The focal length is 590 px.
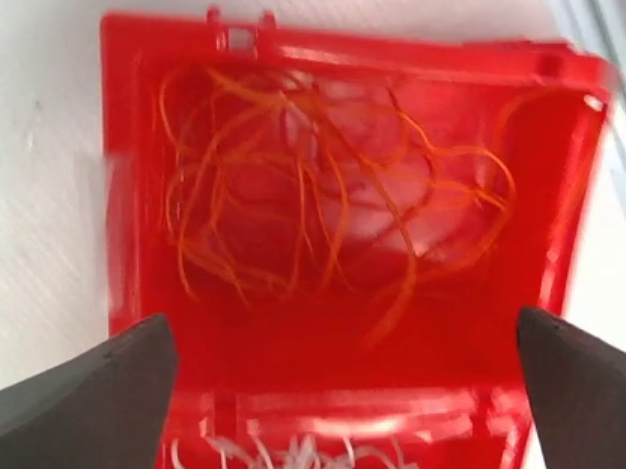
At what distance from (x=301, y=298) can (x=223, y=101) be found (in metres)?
0.088

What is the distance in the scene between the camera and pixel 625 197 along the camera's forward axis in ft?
0.958

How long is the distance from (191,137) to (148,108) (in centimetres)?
6.6

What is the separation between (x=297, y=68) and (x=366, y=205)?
97 mm

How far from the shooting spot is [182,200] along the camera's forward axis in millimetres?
237

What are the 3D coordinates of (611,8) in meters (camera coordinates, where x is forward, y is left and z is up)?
(0.286, -0.150, 0.114)

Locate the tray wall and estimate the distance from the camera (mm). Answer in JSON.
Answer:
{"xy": [551, 245], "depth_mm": 230}

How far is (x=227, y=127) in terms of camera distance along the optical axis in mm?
233

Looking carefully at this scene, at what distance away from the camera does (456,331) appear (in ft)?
0.777

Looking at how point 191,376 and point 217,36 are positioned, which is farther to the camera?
point 191,376

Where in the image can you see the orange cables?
(319, 184)

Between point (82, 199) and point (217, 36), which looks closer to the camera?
point (217, 36)

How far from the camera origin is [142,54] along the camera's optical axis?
0.513 feet

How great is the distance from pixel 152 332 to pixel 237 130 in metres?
0.120

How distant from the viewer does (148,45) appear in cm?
15.6

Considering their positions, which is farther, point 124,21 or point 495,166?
point 495,166

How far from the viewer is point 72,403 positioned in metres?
0.096

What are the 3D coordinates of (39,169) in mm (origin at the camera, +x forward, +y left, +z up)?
(243, 110, 26)

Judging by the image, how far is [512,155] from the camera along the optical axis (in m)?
0.253
